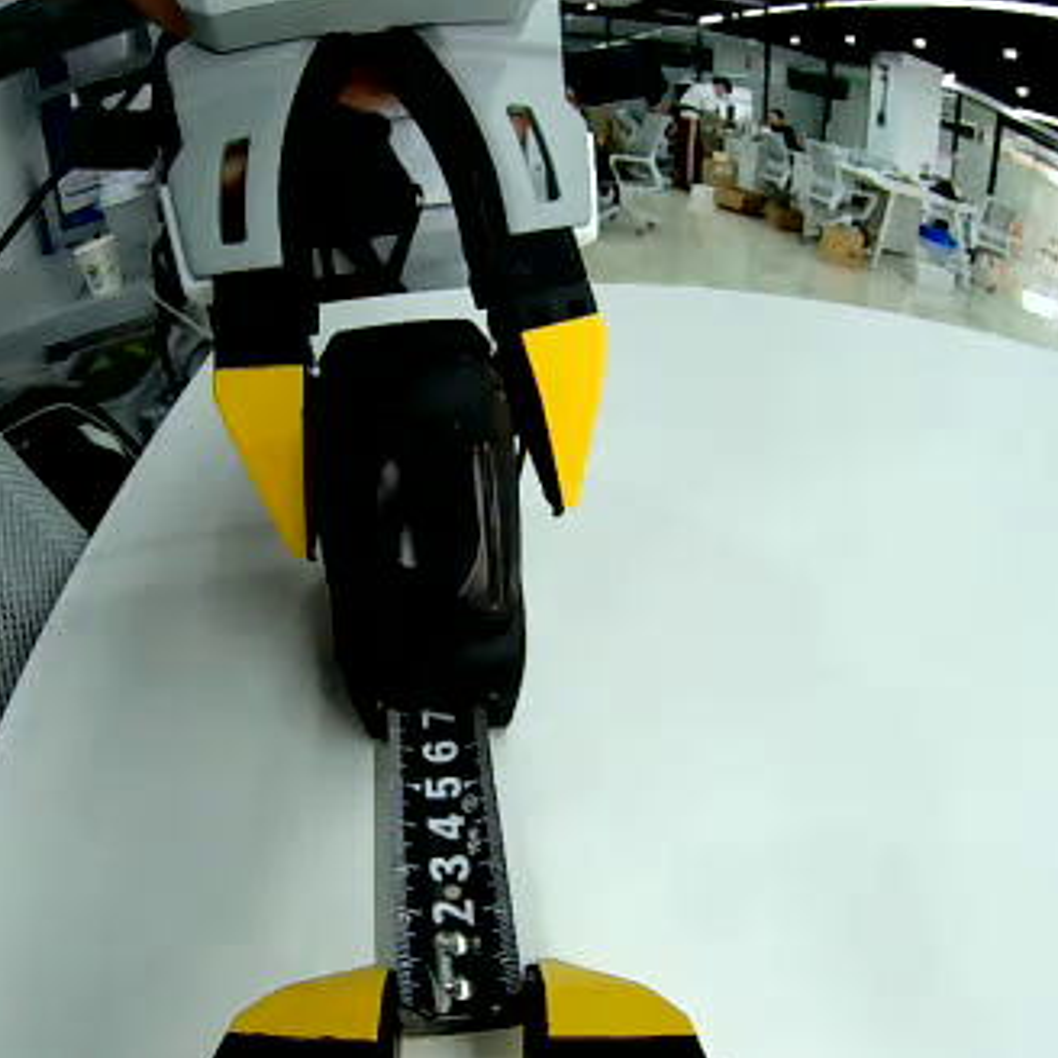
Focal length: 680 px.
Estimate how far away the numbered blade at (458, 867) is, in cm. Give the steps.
Physical size ≈ 2.2 cm
Edges: (396, 871), (505, 865)
Size in pixels = sqrt((505 - 396)^2 + (871 - 865)^2) = 109 px
Distance from the camera = focal length * physical size / size in pixels = 680 * 2.2 / 109 = 13.7 cm
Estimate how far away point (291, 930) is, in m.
0.14
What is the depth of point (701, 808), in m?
0.15
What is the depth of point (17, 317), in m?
0.99
